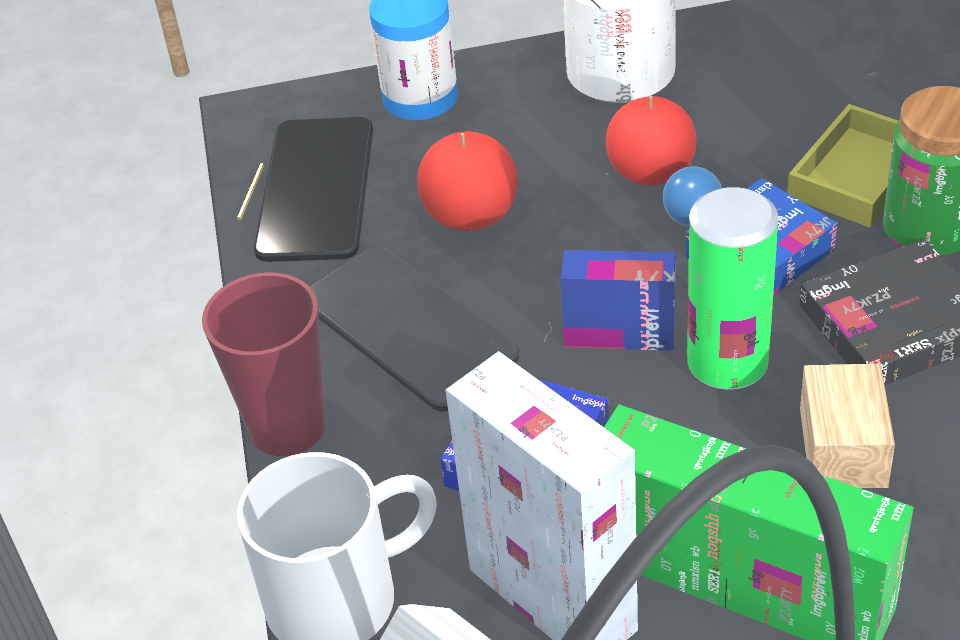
Checking: how far is the cup near column 276, row 375 from the block near column 847, row 423? Use mm. A rough figure will do.

345 millimeters

What's the distance between the mug near column 317, row 523 and the box near column 890, row 310? Use mm. A rough figure will do.

399 millimeters

between point column 857, row 142 and the mug near column 317, row 523 which is further from camera

point column 857, row 142

dist point column 820, row 306 to point column 527, row 13? Use mm. A rough figure will do.

1951 millimeters

Depth estimate for the cup near column 276, row 375, please. Use mm. A rough figure will do.

998 millimeters

For this image, determine the depth of point column 821, row 393. Use mm. A rough figure will do.

1009 millimeters

Relative to the camera, is point column 227, row 502 nearer than the box near column 890, row 310?

no

Identify the one closer to the camera: point column 234, row 128 or point column 820, row 306.

point column 820, row 306

